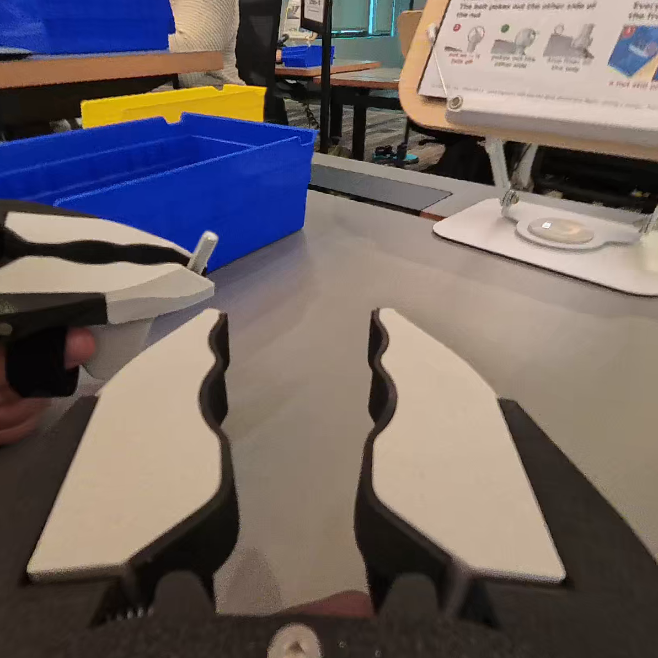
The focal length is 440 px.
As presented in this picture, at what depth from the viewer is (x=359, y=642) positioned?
0.160ft

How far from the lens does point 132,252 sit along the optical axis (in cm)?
21.2

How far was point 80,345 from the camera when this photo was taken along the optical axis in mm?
180

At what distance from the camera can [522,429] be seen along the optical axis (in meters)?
0.09

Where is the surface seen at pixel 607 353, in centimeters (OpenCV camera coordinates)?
(19.2, 1.9, 32.6)

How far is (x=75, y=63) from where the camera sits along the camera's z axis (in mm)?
679

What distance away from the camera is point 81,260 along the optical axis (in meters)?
0.20

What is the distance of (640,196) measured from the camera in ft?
5.48

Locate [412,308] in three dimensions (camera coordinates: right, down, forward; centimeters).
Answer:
(6.5, -1.4, 37.1)

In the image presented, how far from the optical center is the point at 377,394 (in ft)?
0.34

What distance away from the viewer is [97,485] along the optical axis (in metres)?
0.07

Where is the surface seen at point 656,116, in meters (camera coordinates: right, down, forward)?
(0.221, -0.143, 0.328)
